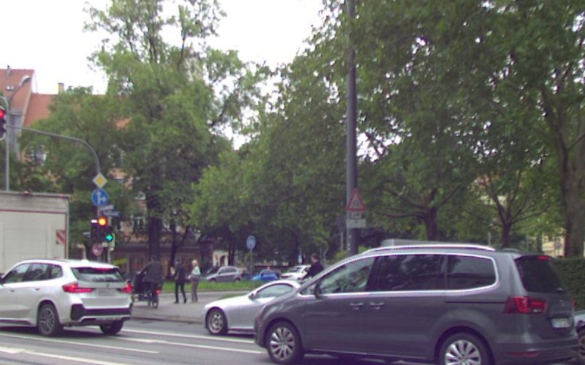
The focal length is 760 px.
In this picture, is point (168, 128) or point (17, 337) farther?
point (168, 128)

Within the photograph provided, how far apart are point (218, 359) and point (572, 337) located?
537cm

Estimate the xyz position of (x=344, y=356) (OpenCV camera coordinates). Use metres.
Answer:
(0.72, 2.37, 10.45)

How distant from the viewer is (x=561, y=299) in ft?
30.0

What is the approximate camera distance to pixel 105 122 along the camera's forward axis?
6311 centimetres

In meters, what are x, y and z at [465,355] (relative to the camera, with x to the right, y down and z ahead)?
(2.09, 2.04, 9.13)

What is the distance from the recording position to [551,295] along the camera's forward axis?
8899 millimetres

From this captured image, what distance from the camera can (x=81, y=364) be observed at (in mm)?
10829

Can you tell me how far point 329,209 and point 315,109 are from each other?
613 cm

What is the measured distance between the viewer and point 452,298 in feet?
30.6

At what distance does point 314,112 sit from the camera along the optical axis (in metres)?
35.7

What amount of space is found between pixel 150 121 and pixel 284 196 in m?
25.5

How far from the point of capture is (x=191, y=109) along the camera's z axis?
57.4 metres

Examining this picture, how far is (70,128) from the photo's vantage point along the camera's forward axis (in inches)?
2323

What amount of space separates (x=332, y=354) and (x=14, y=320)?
28.0 feet

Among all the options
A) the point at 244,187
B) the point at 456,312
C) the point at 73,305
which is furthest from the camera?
the point at 244,187

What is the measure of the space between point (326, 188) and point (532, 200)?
19806mm

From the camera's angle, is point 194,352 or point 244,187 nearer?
point 194,352

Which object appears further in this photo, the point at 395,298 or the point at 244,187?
the point at 244,187

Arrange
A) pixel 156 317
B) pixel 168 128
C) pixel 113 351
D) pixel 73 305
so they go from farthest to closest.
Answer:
1. pixel 168 128
2. pixel 156 317
3. pixel 73 305
4. pixel 113 351

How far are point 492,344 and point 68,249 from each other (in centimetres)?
1594

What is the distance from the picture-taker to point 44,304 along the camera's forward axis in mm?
15550

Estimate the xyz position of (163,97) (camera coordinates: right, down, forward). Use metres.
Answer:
(-10.35, -6.55, 60.87)
